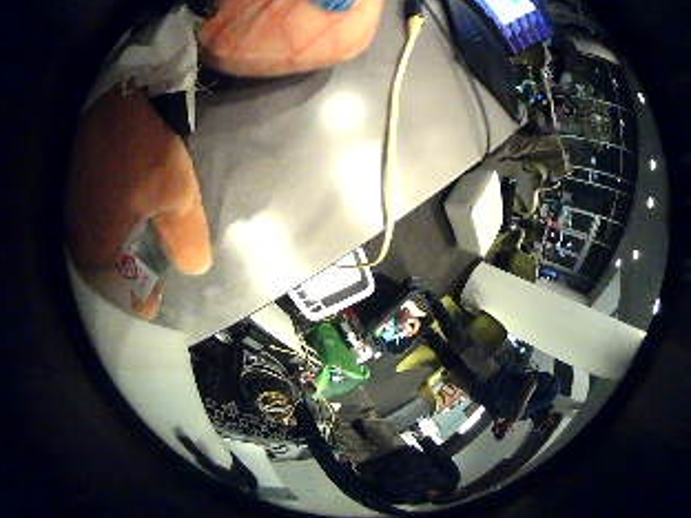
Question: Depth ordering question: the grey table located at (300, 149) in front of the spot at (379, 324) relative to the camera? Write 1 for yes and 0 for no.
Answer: 1

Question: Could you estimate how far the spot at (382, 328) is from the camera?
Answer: 1071 millimeters.

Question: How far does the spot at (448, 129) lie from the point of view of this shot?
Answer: 137 millimeters.

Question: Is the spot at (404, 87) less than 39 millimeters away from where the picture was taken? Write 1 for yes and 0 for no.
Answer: 0

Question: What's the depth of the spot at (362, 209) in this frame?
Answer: 142 millimeters.

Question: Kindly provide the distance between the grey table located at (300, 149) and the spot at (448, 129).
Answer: 183 millimeters.

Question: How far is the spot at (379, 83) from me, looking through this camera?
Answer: 90 millimeters.

